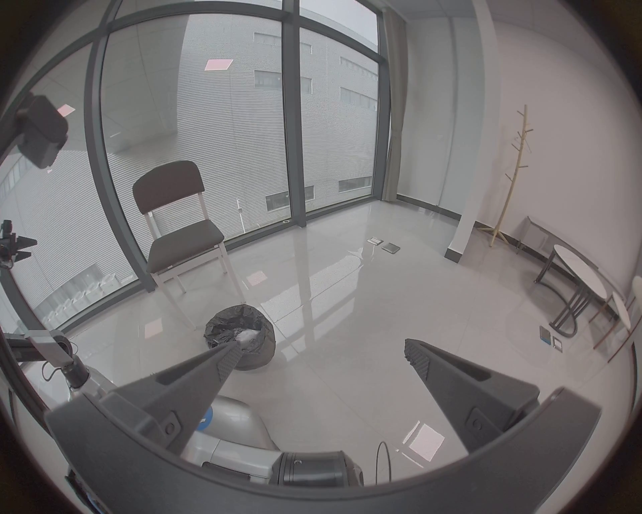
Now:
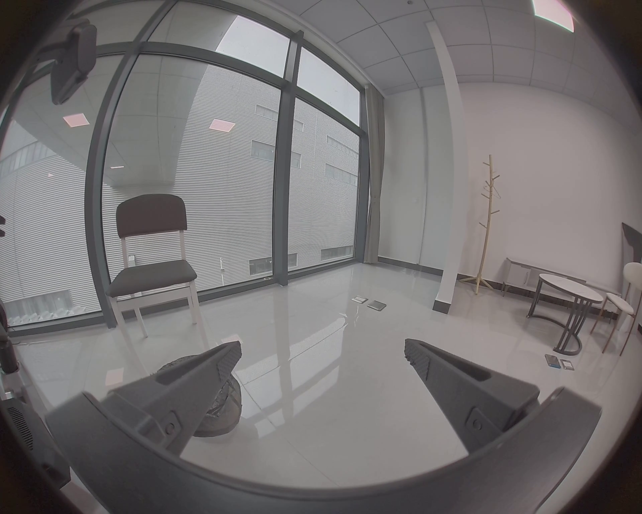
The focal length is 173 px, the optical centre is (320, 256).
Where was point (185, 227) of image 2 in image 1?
[202, 189]
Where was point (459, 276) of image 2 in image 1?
[477, 224]
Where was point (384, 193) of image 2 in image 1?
[406, 127]
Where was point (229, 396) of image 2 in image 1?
[266, 336]
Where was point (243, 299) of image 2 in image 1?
[265, 244]
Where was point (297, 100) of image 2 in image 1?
[302, 30]
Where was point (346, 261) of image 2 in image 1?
[364, 199]
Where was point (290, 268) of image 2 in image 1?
[308, 206]
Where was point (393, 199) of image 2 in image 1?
[415, 135]
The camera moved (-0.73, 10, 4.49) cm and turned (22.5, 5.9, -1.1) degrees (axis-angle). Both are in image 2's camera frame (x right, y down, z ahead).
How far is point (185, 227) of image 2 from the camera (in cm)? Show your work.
Same point in image 1: (202, 189)
Lens distortion: too large to triangulate
Depth ≈ 80.9 cm
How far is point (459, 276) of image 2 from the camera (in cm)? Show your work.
Same point in image 1: (477, 224)
Lens distortion: too large to triangulate
Depth ≈ 205.2 cm
